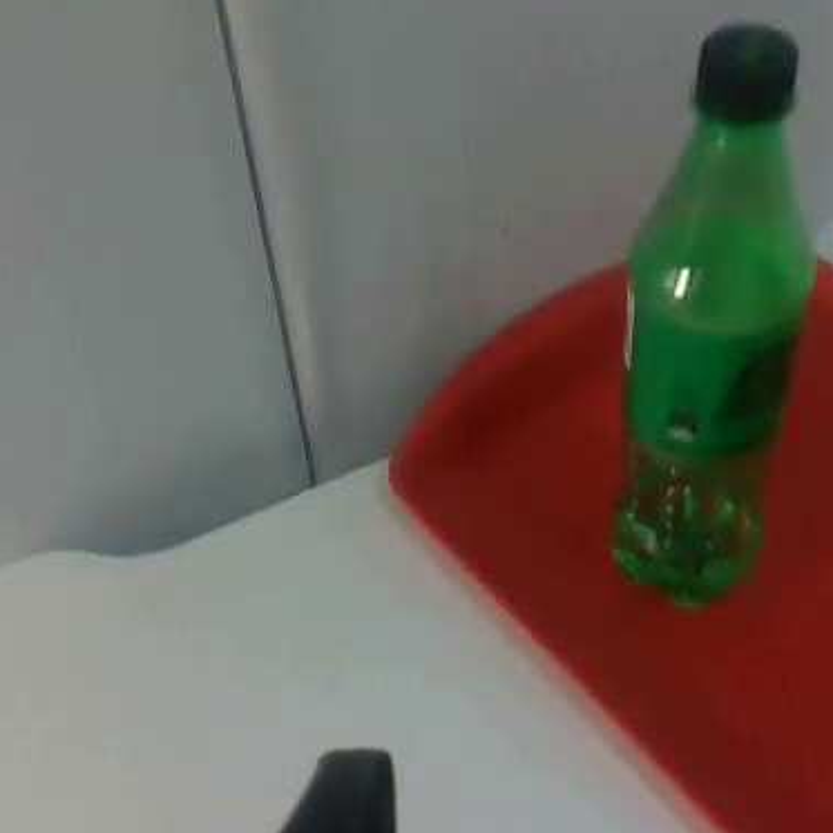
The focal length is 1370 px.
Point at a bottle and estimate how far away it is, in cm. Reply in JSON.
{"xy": [720, 262], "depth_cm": 44.3}
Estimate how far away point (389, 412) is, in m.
0.664
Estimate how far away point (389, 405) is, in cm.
66.1
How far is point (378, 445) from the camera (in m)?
0.674
